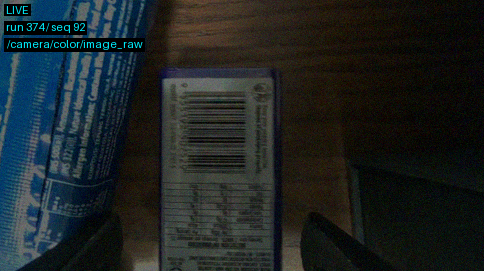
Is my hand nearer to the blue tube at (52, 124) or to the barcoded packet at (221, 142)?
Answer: barcoded packet
